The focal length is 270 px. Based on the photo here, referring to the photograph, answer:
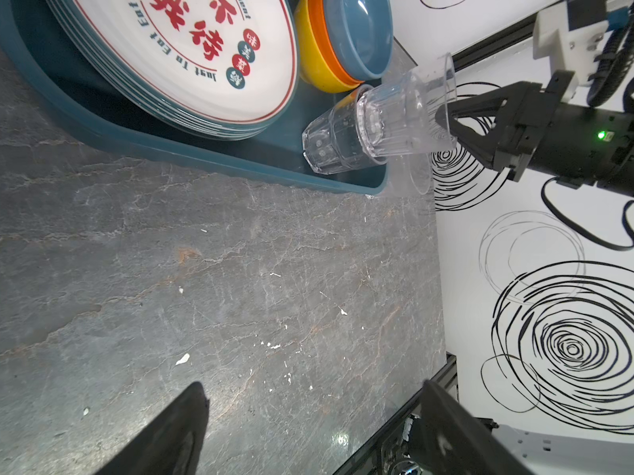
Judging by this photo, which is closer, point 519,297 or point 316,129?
point 316,129

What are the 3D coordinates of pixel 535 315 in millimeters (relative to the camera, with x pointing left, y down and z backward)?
(-497, 167, -605)

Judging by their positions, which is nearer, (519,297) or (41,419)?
(41,419)

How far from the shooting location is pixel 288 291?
0.312m

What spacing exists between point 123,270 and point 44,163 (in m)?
0.080

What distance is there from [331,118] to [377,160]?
2.82 inches

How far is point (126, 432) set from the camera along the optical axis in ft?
0.621

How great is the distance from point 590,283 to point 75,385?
2.682 ft

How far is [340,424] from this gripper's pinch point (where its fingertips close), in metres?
0.325

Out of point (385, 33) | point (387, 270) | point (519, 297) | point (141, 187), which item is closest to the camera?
point (141, 187)

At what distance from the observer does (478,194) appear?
0.687 m

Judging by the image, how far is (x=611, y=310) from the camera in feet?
1.740

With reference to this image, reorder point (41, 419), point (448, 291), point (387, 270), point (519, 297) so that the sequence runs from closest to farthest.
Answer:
point (41, 419)
point (387, 270)
point (519, 297)
point (448, 291)

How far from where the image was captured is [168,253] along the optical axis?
22.1 cm

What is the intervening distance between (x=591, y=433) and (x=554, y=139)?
662 mm

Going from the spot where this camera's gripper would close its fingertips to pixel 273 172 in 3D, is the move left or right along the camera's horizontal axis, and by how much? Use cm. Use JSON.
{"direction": "left", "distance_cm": 3.4}

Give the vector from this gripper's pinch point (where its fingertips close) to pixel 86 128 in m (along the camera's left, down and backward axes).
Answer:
(0.115, -0.104, -0.040)

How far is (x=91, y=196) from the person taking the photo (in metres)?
0.188

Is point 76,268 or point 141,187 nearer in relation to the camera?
point 76,268

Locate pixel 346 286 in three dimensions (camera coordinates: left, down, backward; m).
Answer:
(-0.044, 0.068, -0.395)

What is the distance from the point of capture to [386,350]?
0.461 metres

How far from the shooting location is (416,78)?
9.91 inches

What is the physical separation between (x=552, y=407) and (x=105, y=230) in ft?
2.816

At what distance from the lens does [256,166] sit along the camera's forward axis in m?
0.205

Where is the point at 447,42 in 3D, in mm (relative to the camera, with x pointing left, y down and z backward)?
(-322, -450, -666)

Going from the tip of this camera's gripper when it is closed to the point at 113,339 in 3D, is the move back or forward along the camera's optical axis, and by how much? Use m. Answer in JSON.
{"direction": "forward", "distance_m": 0.096}

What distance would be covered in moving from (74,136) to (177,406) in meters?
0.192
